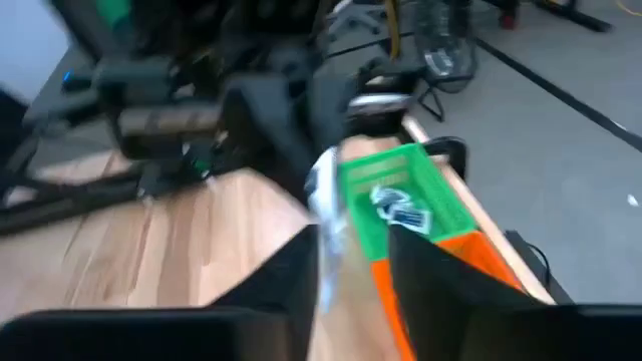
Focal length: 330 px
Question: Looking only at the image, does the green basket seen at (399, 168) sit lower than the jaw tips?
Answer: No.

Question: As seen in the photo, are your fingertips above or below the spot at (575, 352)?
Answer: Above.

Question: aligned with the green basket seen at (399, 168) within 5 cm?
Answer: No.

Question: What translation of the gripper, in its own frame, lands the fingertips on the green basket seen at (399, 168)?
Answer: Right: 8.6 cm / down: 8.4 cm / forward: 32.1 cm.

